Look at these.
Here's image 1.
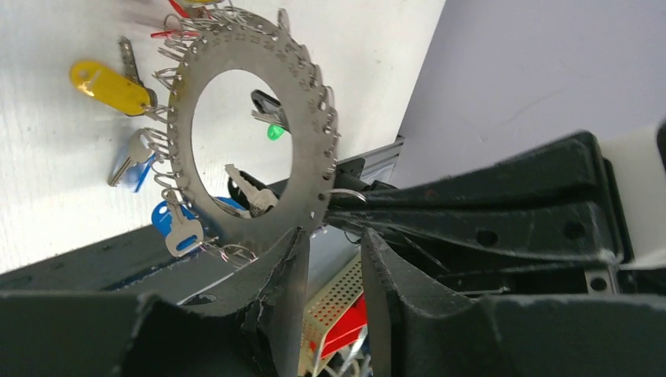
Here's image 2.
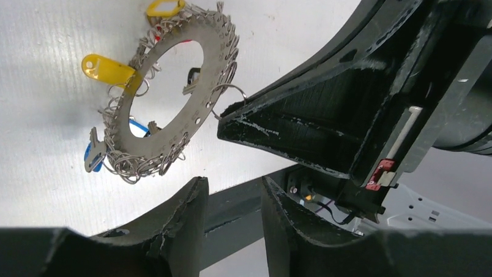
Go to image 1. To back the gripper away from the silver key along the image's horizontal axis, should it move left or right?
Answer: right
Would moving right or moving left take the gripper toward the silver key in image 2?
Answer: left
